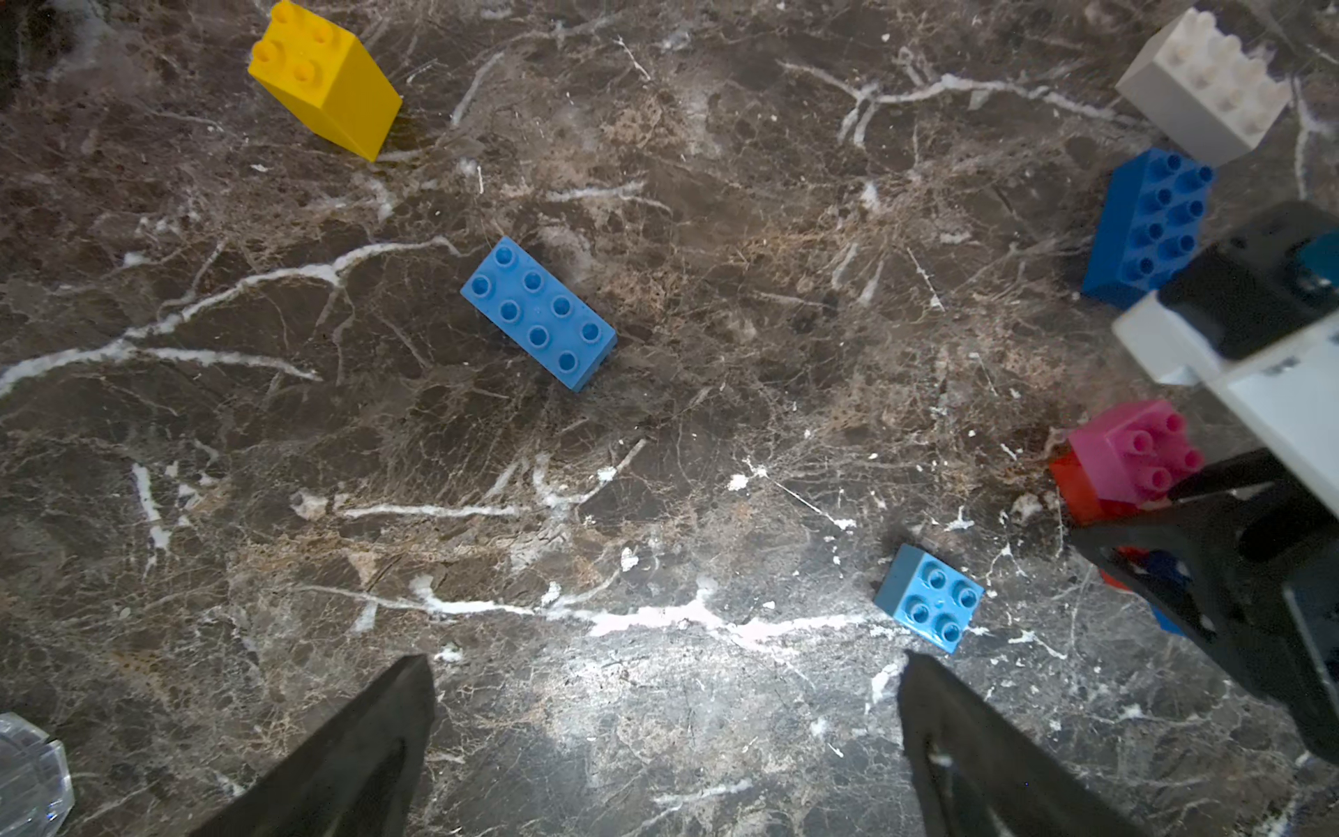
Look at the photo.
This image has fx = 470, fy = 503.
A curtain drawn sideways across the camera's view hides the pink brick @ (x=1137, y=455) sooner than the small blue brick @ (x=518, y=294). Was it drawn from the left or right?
right

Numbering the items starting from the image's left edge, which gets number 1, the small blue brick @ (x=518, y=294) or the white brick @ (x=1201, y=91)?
the small blue brick

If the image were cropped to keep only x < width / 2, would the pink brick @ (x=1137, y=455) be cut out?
yes

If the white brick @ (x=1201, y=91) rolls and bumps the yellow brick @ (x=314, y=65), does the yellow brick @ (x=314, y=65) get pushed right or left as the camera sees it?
left

